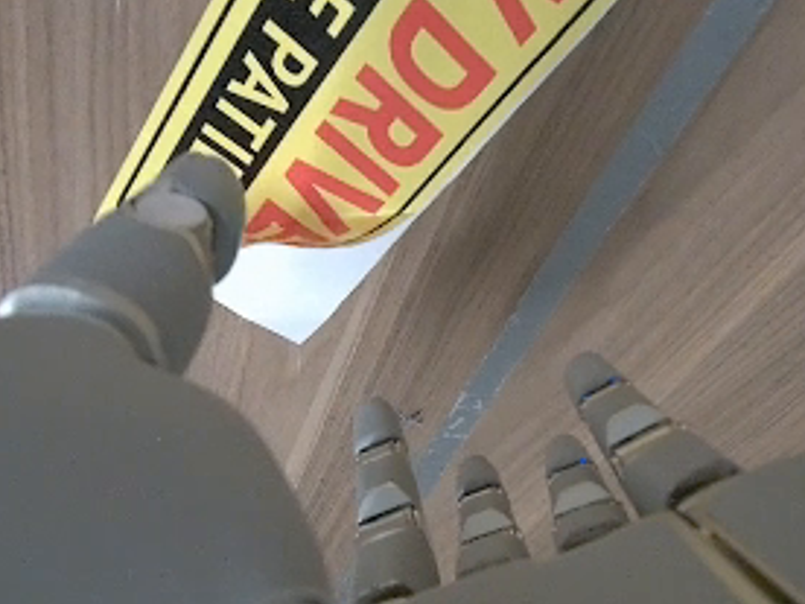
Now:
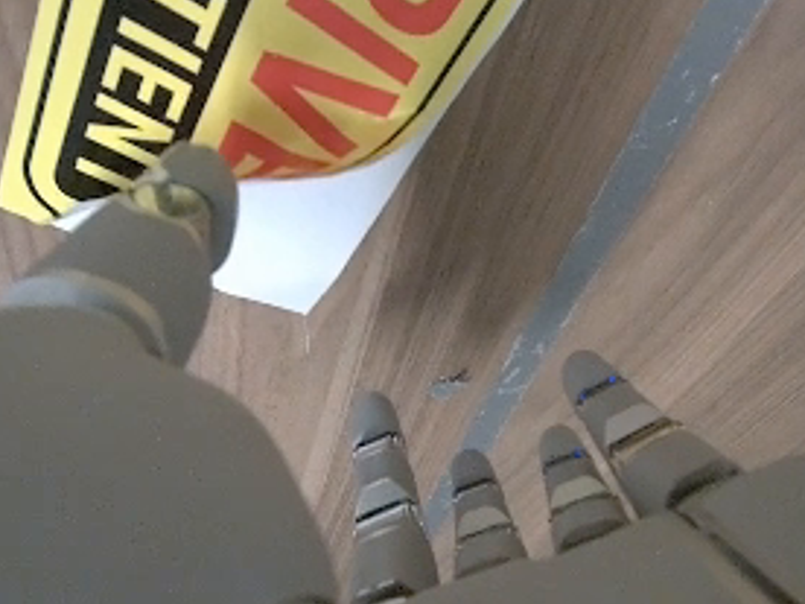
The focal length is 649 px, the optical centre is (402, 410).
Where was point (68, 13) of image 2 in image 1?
[172, 112]
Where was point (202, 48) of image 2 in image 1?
[262, 139]
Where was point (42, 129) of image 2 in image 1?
[138, 177]
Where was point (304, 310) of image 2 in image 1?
[300, 340]
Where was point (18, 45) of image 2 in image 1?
[134, 125]
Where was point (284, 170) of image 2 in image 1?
[298, 236]
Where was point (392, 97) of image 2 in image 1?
[381, 199]
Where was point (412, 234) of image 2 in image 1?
[388, 296]
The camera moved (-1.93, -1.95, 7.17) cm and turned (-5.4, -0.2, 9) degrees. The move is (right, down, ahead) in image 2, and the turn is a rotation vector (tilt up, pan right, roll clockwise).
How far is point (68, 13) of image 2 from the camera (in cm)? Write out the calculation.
In image 1: (172, 112)
Lens distortion: small, but non-square pixels can throw off triangulation
Estimated depth ~ 16.1 cm
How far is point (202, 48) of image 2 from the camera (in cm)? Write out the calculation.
In image 1: (262, 139)
Lens distortion: small, but non-square pixels can throw off triangulation
Estimated depth ~ 17.1 cm
